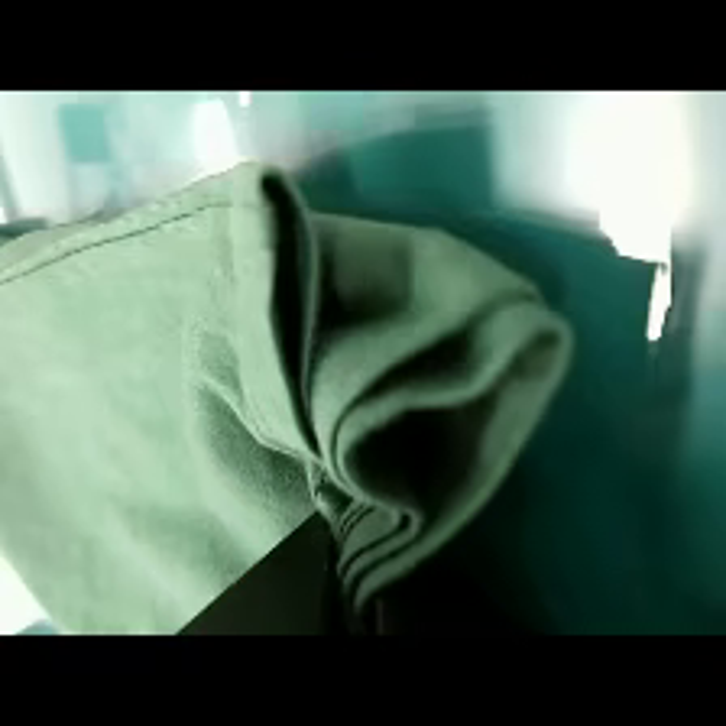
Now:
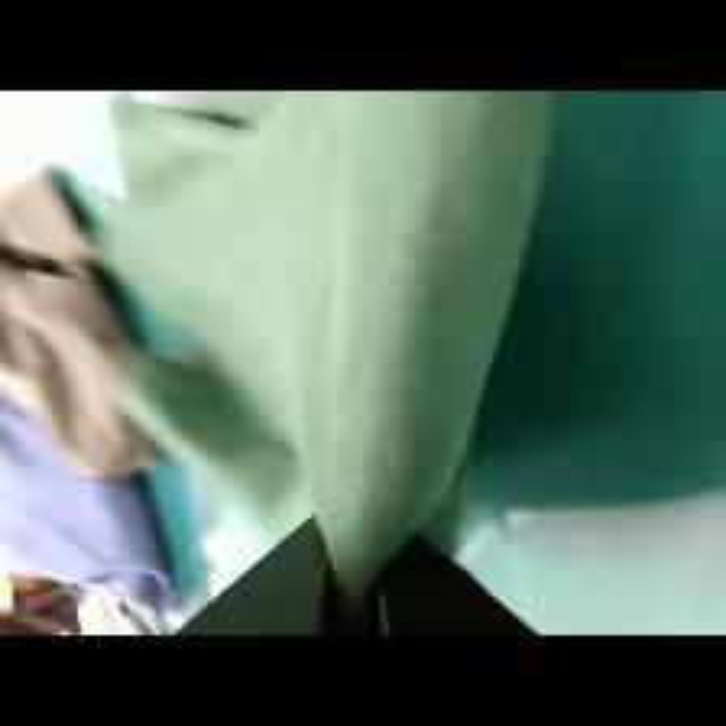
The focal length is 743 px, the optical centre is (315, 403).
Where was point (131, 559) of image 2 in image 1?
out of view
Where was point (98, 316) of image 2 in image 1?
out of view
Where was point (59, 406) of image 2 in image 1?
out of view
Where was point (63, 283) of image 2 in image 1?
out of view
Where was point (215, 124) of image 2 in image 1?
out of view
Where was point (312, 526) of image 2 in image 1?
on the gripper
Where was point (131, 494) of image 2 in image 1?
out of view
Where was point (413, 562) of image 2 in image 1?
on the gripper
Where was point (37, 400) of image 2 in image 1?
out of view
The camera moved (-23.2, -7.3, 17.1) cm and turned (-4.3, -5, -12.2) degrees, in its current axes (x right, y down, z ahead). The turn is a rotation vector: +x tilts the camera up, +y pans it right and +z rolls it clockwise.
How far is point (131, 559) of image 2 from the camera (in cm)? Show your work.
In image 1: out of view, so can't triangulate
Estimated depth ~ 56.9 cm
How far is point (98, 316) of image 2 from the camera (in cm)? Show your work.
In image 1: out of view, so can't triangulate
Estimated depth ~ 45.5 cm
